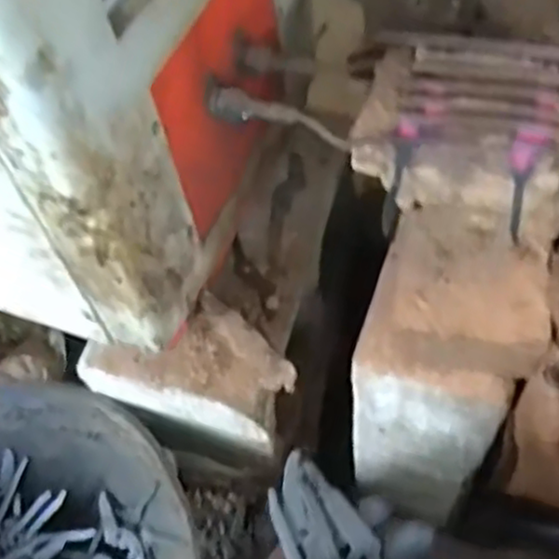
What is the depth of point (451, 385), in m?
0.57
